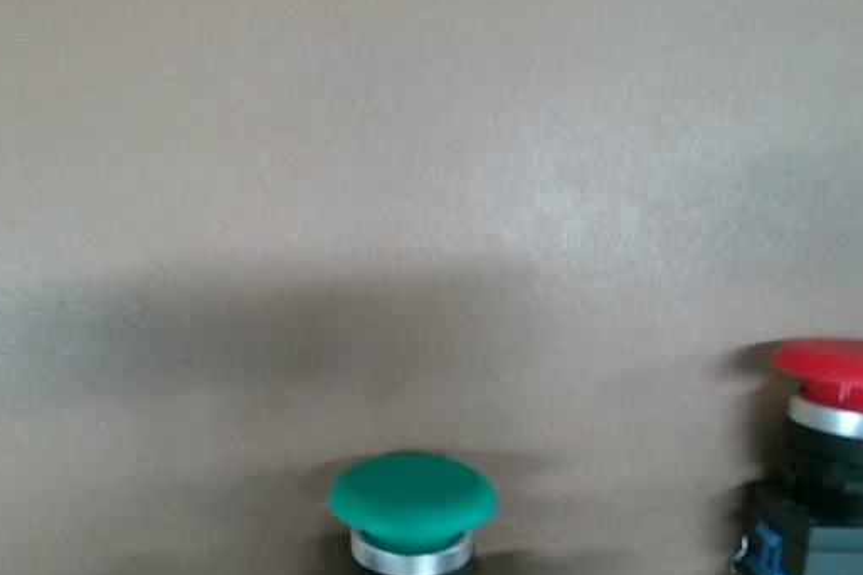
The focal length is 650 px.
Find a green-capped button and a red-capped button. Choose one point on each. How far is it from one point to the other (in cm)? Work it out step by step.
Green-capped button: at (411, 501), depth ~ 14.2 cm
Red-capped button: at (853, 375), depth ~ 13.5 cm
Difference across the image ~ 9.7 cm
Depth difference = 14.2 - 13.5 = 0.7 cm
Straight-line distance = sqrt(difference across the image**2 + depth difference**2) = sqrt(9.7**2 + 0.7**2) = 9.7 cm
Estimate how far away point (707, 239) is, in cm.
15.7
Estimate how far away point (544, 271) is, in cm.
15.8
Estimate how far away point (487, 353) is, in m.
0.161
